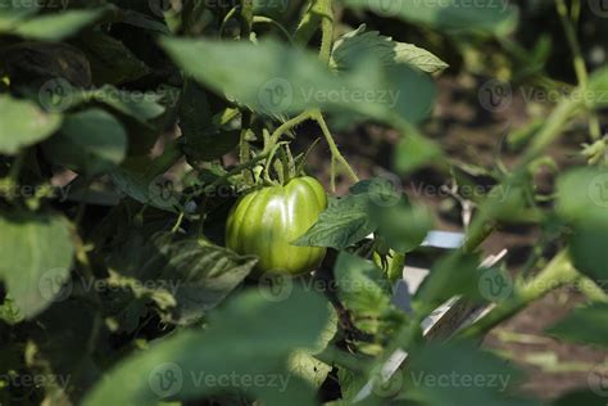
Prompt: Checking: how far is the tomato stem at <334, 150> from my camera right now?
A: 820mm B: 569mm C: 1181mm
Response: C

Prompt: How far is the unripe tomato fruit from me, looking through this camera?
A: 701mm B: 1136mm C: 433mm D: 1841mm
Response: B

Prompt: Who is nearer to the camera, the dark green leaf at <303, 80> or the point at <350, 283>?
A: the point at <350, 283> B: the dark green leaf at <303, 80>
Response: B

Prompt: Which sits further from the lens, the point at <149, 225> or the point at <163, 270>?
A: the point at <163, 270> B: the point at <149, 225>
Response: B

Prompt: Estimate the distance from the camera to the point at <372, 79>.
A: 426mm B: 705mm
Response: B

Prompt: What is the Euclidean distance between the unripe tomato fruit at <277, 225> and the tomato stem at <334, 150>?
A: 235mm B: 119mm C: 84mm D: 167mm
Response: C

